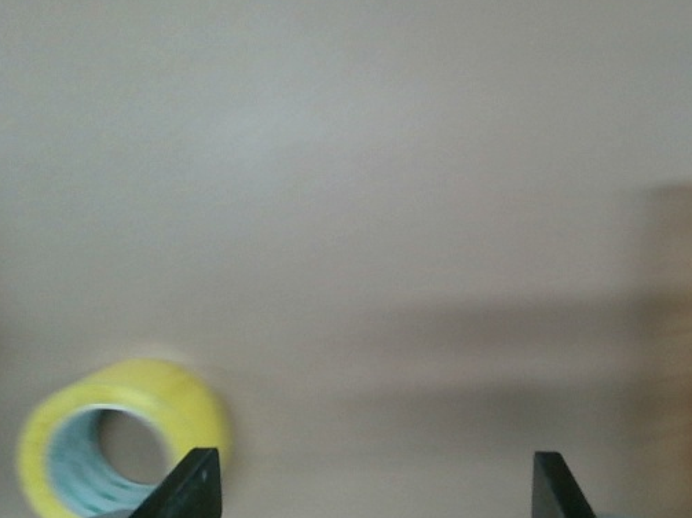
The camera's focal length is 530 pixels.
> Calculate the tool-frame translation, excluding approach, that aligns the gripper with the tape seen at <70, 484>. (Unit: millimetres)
Move the gripper 207 mm to the left and 95 mm down.
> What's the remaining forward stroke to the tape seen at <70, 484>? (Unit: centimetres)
The tape seen at <70, 484> is 16.2 cm ahead.
